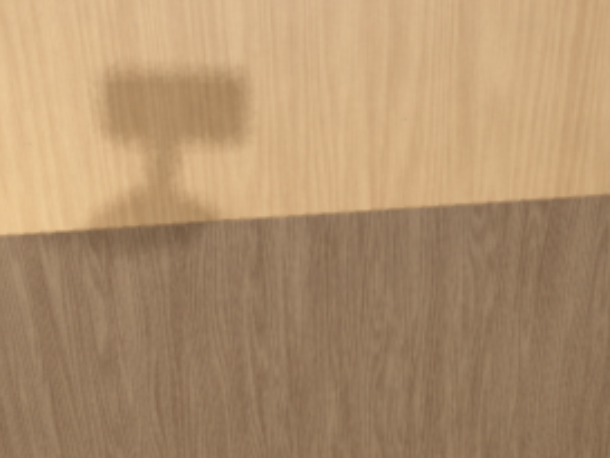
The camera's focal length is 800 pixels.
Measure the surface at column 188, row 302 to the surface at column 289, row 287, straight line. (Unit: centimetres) 18.2 cm
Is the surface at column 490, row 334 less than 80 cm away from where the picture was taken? nope
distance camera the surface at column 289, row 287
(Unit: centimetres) 141.9 cm
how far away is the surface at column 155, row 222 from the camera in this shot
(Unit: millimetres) 465 mm
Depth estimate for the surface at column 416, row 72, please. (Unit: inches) 17.7 in
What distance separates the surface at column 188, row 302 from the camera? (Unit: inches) 55.6 in
